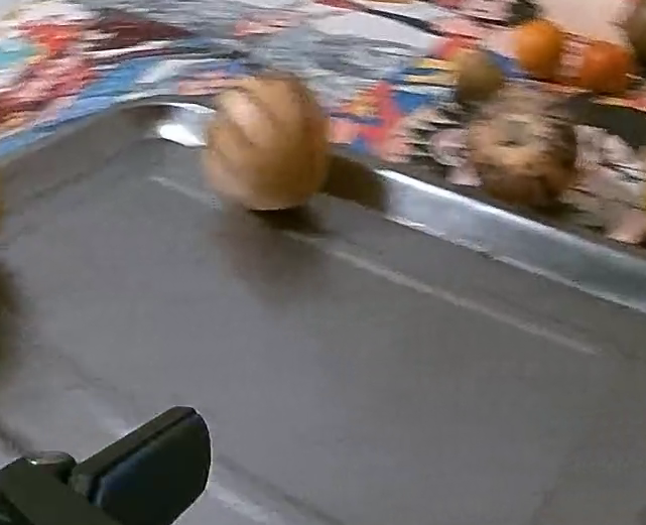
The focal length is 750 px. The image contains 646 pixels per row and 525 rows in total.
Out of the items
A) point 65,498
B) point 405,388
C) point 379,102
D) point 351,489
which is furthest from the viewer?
point 379,102

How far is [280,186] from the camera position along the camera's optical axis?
274mm

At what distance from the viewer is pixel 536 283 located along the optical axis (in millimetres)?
263

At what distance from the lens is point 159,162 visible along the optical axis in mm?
332

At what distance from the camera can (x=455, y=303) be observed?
25.6cm

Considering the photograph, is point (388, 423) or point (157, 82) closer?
point (388, 423)

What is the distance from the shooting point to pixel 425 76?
41.2cm

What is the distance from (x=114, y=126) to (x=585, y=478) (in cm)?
26.1

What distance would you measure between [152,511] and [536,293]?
0.611ft

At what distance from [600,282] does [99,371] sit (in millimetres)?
174

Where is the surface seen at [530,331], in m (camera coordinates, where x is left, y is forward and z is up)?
(-0.068, 0.243, -0.023)

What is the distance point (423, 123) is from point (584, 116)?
0.292 feet

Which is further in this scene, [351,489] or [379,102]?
[379,102]

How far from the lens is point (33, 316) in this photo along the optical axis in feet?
0.817

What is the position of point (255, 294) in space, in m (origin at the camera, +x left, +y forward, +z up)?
(0.023, 0.260, -0.011)

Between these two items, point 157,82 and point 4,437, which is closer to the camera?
point 4,437

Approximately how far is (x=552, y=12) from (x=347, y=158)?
29.4cm

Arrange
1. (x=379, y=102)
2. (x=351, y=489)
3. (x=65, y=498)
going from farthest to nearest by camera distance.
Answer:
(x=379, y=102), (x=351, y=489), (x=65, y=498)

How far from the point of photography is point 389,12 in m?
0.500

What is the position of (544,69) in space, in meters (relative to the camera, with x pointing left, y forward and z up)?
(-0.125, 0.409, 0.111)

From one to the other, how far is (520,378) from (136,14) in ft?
1.176

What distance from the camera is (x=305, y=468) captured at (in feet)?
0.658

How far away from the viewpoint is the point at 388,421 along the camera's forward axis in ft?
0.703
